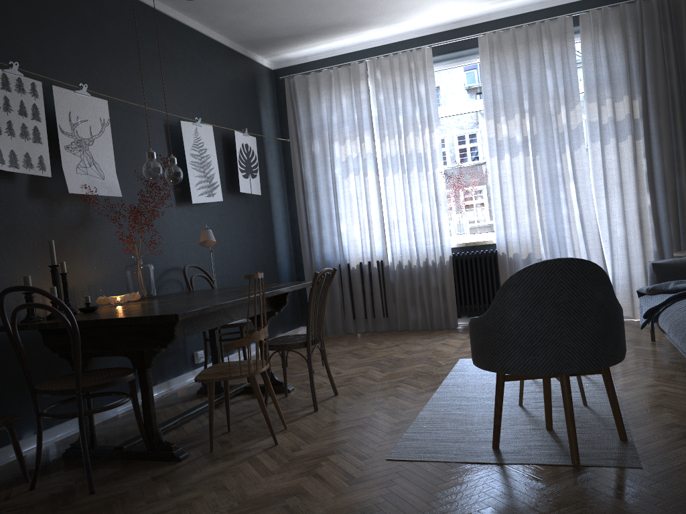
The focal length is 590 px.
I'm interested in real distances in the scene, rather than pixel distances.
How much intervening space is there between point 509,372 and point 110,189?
280 centimetres

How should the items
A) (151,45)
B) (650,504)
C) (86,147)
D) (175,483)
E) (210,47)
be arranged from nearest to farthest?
(650,504) < (175,483) < (86,147) < (151,45) < (210,47)

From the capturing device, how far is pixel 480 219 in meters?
6.11

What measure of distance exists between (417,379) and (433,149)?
105 inches

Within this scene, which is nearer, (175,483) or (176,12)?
(175,483)

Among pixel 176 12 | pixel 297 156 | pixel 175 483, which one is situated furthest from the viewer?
pixel 297 156

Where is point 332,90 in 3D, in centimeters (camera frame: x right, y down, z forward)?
(-11, -184, 620)

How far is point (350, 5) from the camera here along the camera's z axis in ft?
16.9

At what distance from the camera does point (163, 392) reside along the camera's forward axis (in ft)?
14.1

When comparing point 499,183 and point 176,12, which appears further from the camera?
point 499,183

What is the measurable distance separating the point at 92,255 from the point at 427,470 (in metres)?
2.58

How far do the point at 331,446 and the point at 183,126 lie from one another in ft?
9.86

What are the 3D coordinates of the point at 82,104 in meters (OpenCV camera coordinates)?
(-1.64, -1.01, 3.72)

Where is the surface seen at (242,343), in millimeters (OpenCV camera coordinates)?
(-482, 371, 2856)

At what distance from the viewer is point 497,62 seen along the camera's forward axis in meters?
5.58

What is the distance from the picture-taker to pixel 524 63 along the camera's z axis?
5493mm

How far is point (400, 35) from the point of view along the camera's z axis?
6.02 meters

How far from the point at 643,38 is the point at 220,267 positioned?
164 inches

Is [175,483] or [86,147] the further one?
[86,147]

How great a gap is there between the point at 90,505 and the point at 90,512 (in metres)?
0.08

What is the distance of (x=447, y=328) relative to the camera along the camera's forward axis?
5917 mm

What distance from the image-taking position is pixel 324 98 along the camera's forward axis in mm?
6231

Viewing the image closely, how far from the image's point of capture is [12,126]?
3.23 metres
